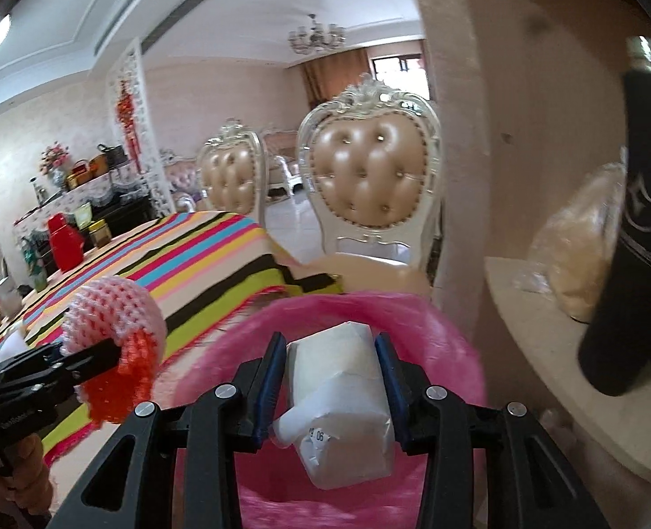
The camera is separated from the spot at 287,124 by 484 cm.
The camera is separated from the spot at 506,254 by 26 cm.
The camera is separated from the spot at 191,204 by 258 cm.
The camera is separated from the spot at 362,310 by 26 cm.
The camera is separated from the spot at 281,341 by 11 cm.
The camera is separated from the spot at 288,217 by 351 cm.
